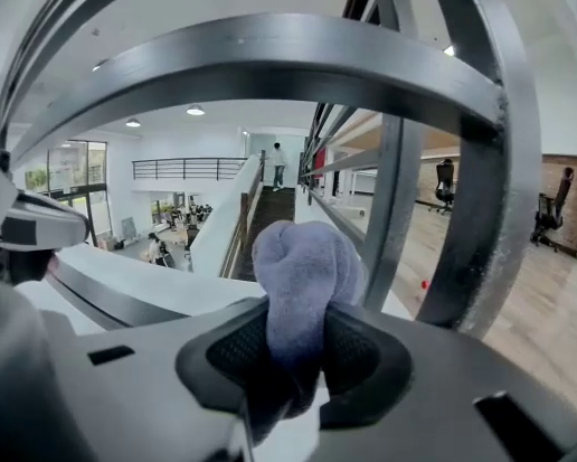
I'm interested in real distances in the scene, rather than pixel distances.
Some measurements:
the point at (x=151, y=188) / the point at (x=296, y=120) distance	22.2 ft.
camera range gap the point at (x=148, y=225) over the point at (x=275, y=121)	7.6 ft.
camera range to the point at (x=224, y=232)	10.6 ft.
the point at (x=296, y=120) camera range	17.2 ft.
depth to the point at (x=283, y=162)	24.0 ft.
